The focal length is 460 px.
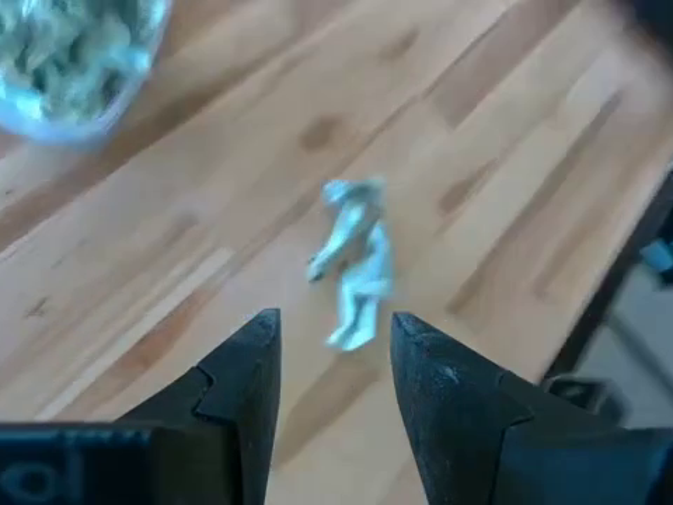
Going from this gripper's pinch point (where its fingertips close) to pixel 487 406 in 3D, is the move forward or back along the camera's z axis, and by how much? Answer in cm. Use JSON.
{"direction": "back", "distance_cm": 4.3}

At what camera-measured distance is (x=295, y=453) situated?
278mm

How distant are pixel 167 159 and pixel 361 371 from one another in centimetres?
18.9

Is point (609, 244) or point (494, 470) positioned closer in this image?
point (494, 470)

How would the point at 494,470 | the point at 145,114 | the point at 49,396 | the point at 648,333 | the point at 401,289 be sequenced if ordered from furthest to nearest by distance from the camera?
the point at 648,333
the point at 401,289
the point at 145,114
the point at 49,396
the point at 494,470

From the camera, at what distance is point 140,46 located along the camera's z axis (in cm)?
25.4

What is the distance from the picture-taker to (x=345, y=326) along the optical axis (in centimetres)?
30.5

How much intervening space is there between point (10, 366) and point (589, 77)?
54.5 cm

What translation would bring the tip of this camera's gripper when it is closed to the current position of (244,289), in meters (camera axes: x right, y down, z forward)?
(-0.060, 0.004, 0.178)

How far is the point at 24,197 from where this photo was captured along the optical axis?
0.248m

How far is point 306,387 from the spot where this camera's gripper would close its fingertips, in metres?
0.193

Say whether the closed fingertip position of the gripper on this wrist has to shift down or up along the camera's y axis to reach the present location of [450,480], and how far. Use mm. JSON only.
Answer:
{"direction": "down", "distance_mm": 19}

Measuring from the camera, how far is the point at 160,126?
289mm

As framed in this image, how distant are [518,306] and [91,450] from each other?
375 millimetres

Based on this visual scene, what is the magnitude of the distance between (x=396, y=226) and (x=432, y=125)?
3.84 inches

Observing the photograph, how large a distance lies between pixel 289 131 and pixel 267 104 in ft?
0.081

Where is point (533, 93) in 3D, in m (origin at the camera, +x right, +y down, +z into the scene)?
(0.181, -0.147, 0.435)

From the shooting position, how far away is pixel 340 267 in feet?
1.036

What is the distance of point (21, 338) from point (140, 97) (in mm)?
164

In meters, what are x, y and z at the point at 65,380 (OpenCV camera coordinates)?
(-0.149, 0.071, 0.237)

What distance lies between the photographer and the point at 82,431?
0.111 feet

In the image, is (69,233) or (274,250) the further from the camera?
(274,250)

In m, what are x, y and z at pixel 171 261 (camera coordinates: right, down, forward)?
(-0.102, 0.006, 0.274)

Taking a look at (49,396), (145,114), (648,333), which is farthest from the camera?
(648,333)

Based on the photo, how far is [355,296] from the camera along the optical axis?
0.309 meters

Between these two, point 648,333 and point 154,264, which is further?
point 648,333

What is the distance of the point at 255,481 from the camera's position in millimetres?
76
